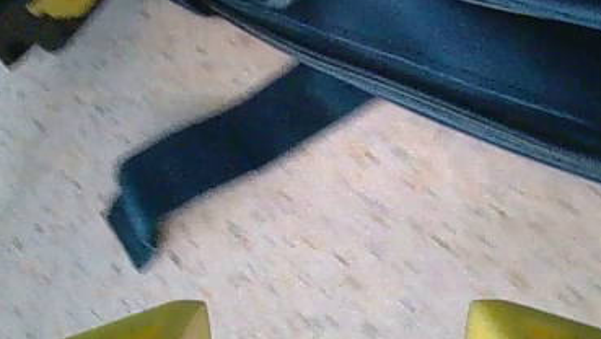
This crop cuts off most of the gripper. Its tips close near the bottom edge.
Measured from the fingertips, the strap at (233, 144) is 12.0 centimetres away.
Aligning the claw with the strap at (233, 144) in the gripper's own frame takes 3.3 centimetres to the left and 3.3 centimetres down.
